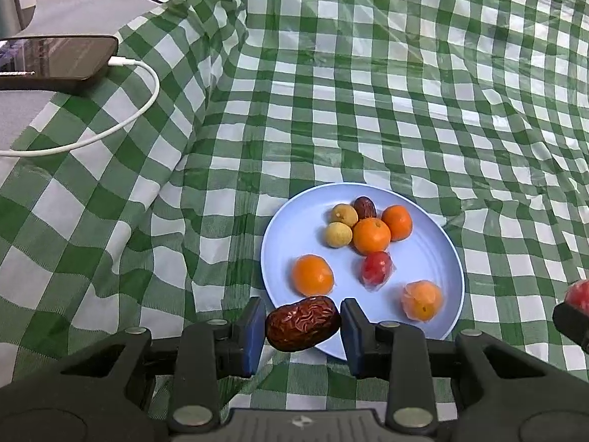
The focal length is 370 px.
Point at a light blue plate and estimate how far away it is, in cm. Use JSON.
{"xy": [432, 252], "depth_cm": 38.0}
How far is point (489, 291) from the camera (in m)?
0.367
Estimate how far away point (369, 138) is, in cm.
49.7
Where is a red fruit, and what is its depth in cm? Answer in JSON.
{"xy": [588, 298], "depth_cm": 16.1}
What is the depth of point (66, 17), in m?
0.313
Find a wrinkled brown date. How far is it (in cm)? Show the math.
Position in the image: (302, 323)
Opposite edges: (295, 303), (309, 348)
Span in the image = √((309 - 295)² + (348 - 303)²) = 47 px
True span ≈ 1.9 cm
Depth = focal length · true span / span in the image = 370 · 1.9 / 47 = 15.0 cm
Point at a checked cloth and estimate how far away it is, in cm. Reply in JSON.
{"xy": [467, 56], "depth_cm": 59.9}
